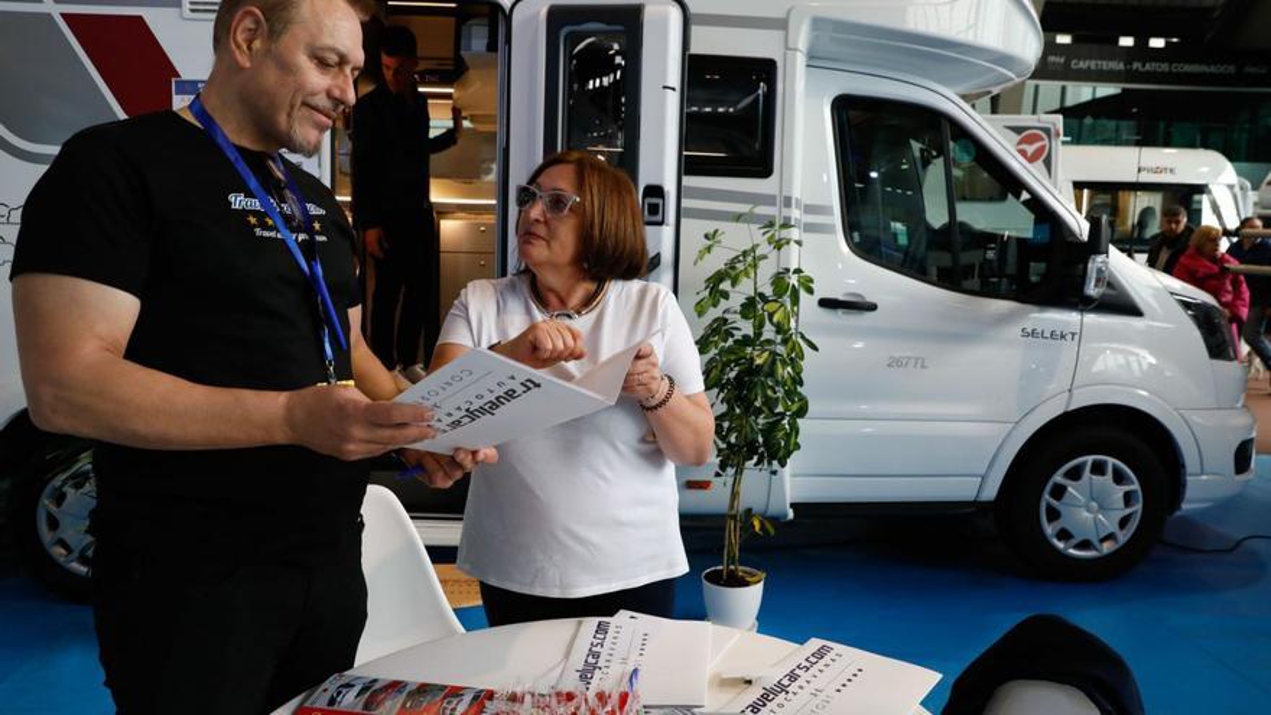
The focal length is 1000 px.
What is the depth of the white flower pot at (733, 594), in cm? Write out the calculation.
Opposite edges: (733, 566), (733, 628)
Real size ≈ 20.5 cm
Apparent size = 628 − 566 = 62 px
Depth = focal length × real size ÷ apparent size = 1000 × 20.5 ÷ 62 = 330.6 cm
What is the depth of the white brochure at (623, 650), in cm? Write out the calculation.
Opposite edges: (569, 650), (710, 670)
Real size ≈ 19.4 cm
Apparent size = √((710 − 569)² + (670 − 650)²) = 142 px
Depth = focal length × real size ÷ apparent size = 1000 × 19.4 ÷ 142 = 136.6 cm
